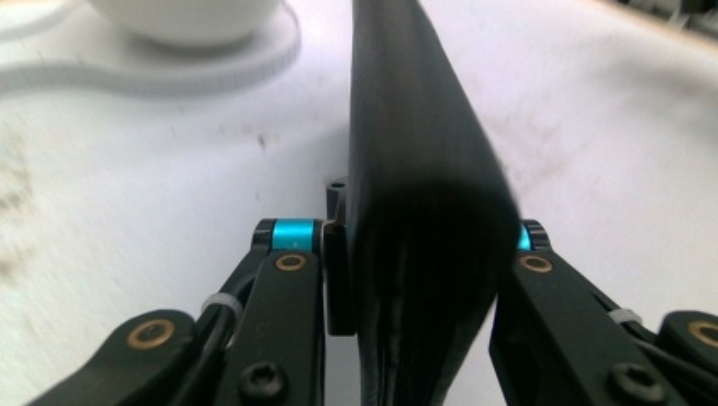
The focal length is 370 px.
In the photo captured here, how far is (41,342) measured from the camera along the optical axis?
0.130 meters

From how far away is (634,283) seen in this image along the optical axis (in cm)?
18.1

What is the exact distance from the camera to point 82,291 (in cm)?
14.3

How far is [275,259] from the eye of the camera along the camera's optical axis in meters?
0.077

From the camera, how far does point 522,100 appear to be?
0.933ft

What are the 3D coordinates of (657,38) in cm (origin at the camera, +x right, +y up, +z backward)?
(34.4, 19.0, -42.0)

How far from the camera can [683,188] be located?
0.238 m

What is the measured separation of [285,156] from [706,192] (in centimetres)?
27.2

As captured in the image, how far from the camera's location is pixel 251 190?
0.619 ft

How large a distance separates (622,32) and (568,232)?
35.6 cm

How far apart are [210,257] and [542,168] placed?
0.200 m

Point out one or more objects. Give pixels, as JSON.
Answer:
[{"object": "case", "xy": [415, 159]}]

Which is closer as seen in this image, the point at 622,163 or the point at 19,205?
the point at 19,205

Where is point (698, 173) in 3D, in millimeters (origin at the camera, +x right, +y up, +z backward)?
(234, 20, -252)

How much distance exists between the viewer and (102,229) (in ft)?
0.534

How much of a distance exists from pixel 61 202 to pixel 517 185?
23.7cm

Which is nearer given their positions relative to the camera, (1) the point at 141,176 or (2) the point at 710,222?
(1) the point at 141,176
